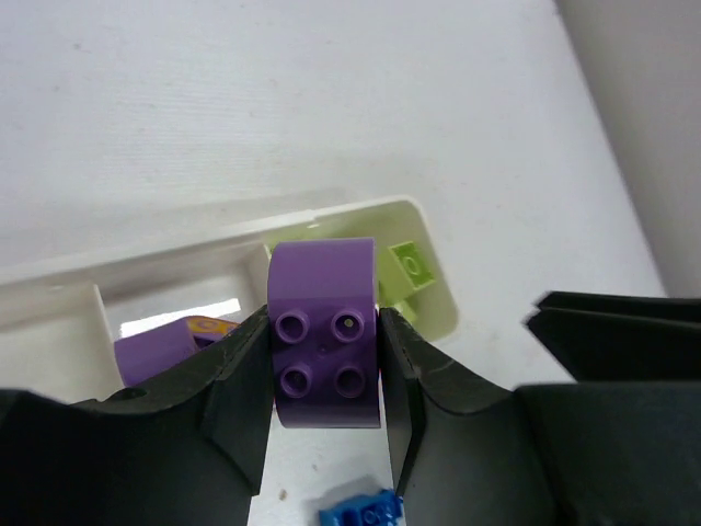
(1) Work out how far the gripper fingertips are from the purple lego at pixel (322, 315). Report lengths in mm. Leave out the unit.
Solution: 24
